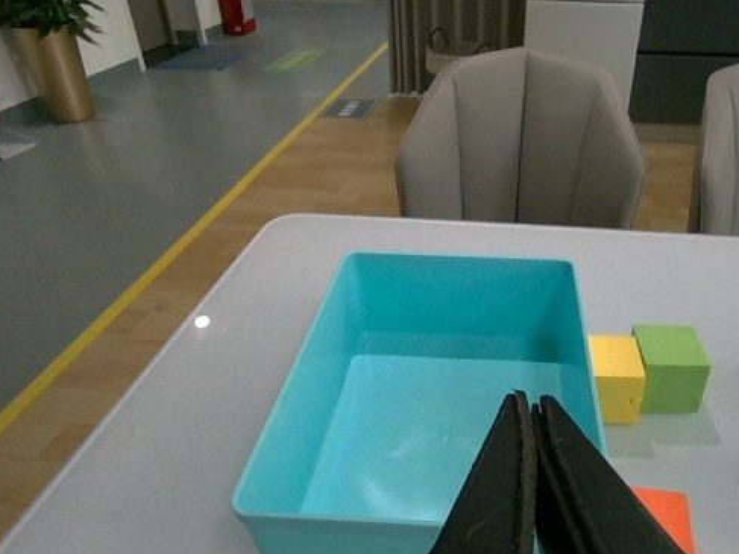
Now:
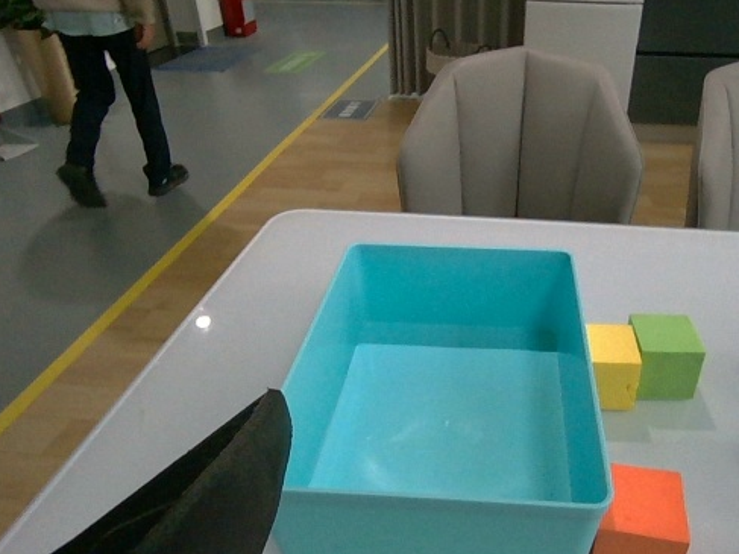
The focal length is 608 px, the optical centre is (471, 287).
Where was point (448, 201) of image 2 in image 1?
[447, 205]
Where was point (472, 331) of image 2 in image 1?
[471, 341]
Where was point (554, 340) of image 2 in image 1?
[555, 351]
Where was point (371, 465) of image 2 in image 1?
[367, 483]
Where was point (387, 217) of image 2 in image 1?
[385, 222]
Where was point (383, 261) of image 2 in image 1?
[380, 270]
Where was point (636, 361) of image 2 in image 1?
[640, 375]
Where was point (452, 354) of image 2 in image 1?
[451, 365]
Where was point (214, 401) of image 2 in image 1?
[207, 415]
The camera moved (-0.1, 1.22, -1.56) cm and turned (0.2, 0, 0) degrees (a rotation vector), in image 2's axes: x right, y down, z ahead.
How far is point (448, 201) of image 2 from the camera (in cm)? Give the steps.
In image 1: (447, 205)
Lens distortion: small
With the camera's turn undone = (447, 205) rotated by (-0.2, 0, 0) degrees = (447, 207)
Parallax in y = 207 - 201 = 6 px, too small to triangulate
Depth ~ 104.0 cm
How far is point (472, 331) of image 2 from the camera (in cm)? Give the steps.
In image 1: (471, 341)
Lens distortion: small
With the camera's turn undone = (471, 341) rotated by (-0.2, 0, 0) degrees = (471, 343)
Parallax in y = 343 - 331 = 12 px
Pixels from centre = 343 - 287 = 56 px
Depth = (focal length * move down - pixels from centre * move ahead) / parallax = (608 * 1.22 - 56 * (-1.56)) / 12 = (741.76 - (-87.36)) / 12 = 829.12 / 12 = 69.1 cm
